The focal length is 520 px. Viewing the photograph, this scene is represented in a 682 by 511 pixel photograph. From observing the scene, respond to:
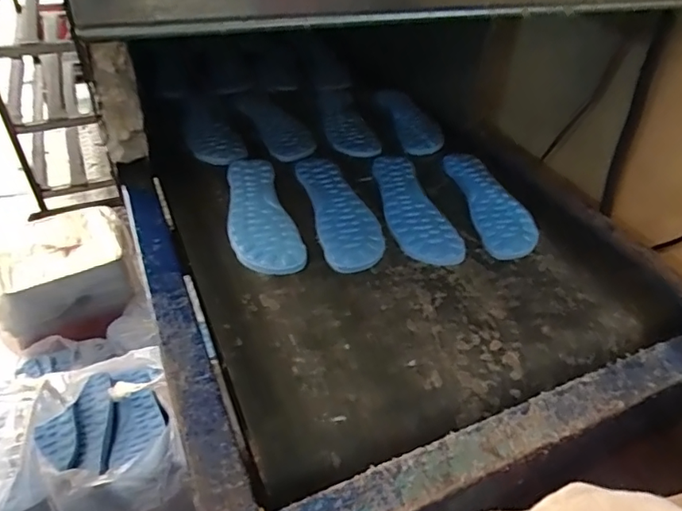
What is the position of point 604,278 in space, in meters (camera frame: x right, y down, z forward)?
(0.338, 0.029, 0.645)

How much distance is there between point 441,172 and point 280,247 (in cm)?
30.5

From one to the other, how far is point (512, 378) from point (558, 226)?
357 mm

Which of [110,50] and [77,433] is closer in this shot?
[110,50]

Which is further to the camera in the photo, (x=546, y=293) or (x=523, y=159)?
(x=523, y=159)

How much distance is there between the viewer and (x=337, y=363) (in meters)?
0.502

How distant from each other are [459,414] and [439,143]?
51.8 cm

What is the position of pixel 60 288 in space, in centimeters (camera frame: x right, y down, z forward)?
(-58.1, 6.9, 110.7)

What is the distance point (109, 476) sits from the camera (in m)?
0.677

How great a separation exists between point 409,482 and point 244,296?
0.264 meters

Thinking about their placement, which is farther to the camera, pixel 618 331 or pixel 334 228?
pixel 334 228

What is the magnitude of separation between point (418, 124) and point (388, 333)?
1.557 feet

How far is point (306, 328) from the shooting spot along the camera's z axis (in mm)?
539

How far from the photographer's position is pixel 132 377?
0.871m

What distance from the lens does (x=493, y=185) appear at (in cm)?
75.5

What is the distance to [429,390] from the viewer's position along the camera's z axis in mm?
484

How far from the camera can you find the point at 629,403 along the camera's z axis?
0.466 metres

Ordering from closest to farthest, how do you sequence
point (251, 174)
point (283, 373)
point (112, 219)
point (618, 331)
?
point (283, 373)
point (618, 331)
point (251, 174)
point (112, 219)

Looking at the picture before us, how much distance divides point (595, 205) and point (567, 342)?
11.23 inches

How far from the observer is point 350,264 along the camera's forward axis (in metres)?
0.609

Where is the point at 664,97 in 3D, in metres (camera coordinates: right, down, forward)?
(0.395, -0.193, 0.611)

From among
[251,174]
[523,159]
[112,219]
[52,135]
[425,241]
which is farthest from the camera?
[52,135]

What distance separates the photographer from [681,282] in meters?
0.594
